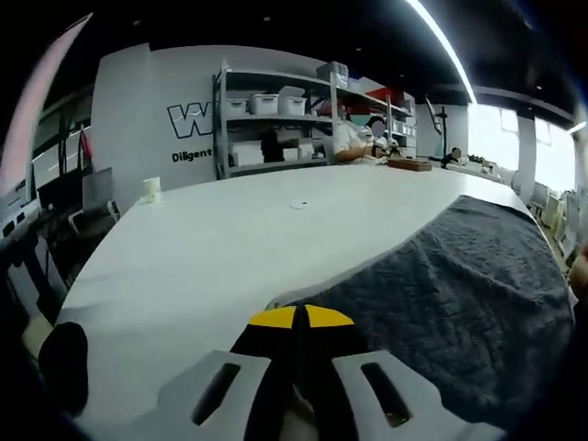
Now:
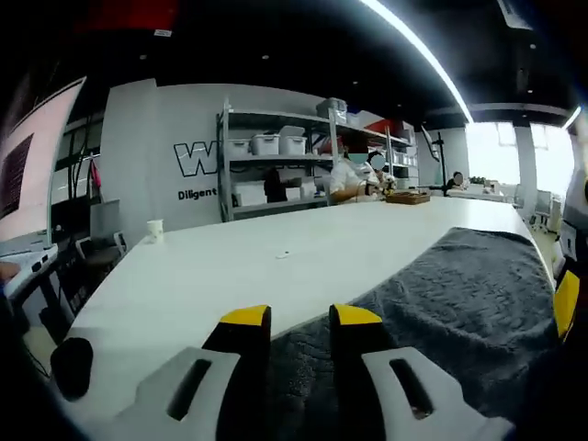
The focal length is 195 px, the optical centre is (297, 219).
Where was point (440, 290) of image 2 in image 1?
[469, 246]
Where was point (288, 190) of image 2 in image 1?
[285, 151]
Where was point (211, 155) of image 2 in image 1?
[207, 116]
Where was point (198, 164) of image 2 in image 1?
[193, 126]
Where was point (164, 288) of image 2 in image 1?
[170, 246]
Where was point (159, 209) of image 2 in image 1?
[153, 172]
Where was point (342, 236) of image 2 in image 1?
[356, 191]
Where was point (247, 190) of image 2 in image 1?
[244, 150]
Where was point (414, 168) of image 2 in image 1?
[413, 138]
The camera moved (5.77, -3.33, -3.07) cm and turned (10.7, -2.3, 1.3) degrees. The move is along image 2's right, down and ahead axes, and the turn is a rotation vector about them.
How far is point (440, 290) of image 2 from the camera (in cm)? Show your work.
In image 1: (469, 246)
Lens distortion: too large to triangulate
Estimated depth ≈ 21.0 cm
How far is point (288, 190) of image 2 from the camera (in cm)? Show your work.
In image 1: (285, 151)
Lens distortion: small
Corrected for the turn = (285, 151) rotated by (-10.7, 2.3, -1.3) degrees = (292, 190)
Shift in x = 292 − 288 = 4 px, too small to triangulate
Estimated depth ≈ 273.0 cm
